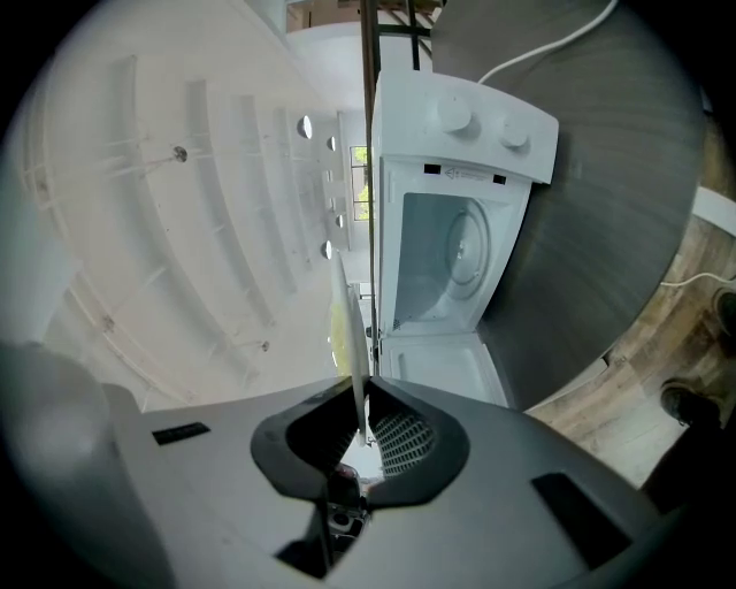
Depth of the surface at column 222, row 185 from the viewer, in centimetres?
251.3 centimetres

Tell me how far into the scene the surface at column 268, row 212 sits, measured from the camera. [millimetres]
4118 millimetres

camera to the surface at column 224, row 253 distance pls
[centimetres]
291.9 centimetres

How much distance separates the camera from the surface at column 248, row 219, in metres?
3.473 metres

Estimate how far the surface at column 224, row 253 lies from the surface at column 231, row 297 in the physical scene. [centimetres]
91.7 centimetres

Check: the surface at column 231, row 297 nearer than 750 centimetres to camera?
Yes

